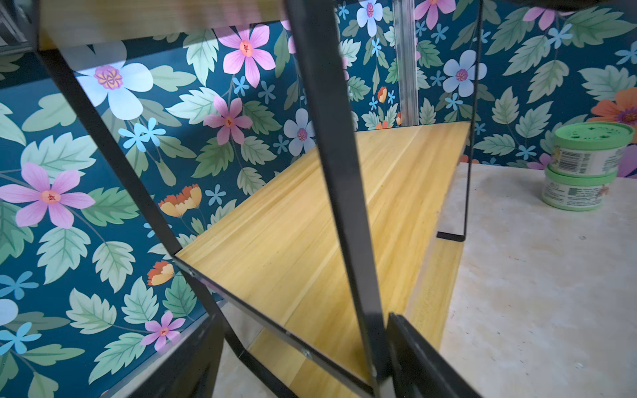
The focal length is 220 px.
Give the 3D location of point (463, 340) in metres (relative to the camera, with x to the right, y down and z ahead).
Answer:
(0.172, 0.144, 0.245)

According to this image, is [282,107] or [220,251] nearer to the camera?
[220,251]

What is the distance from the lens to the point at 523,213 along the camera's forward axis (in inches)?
14.39

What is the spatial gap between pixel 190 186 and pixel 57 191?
0.473 feet

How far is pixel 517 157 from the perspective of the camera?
521 millimetres

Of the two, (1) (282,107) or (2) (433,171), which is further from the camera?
(1) (282,107)

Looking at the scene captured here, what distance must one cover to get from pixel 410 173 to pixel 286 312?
16.3cm

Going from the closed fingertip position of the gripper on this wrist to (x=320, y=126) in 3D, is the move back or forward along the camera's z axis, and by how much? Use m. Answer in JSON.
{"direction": "back", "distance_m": 0.045}

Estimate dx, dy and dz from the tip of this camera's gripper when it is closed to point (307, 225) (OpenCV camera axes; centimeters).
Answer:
(-0.1, -3.1, 9.5)

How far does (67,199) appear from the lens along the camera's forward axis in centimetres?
27.4

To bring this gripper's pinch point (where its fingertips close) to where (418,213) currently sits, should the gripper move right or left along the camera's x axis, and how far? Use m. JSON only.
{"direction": "right", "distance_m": 0.082}

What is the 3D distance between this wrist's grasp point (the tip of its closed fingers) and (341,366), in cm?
2.4

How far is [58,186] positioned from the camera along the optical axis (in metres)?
0.267

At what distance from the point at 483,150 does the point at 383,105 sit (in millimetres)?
277

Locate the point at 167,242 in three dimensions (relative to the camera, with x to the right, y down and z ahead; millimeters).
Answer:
(-136, 38, 216)

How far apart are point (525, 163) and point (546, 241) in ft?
0.969

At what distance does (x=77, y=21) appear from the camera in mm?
125

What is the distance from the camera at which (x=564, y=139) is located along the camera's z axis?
1.040 feet

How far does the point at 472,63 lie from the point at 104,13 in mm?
645

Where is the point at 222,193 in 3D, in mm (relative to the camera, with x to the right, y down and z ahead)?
(-146, -12, 381)

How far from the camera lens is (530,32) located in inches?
16.68

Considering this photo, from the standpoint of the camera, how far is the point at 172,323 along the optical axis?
372 millimetres

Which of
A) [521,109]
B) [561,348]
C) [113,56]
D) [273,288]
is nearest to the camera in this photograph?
[273,288]

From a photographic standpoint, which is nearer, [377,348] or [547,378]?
[377,348]

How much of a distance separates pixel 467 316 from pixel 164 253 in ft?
1.394

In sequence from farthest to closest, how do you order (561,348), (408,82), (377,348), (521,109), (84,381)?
(408,82) > (521,109) > (84,381) > (561,348) > (377,348)

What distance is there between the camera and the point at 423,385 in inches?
2.68
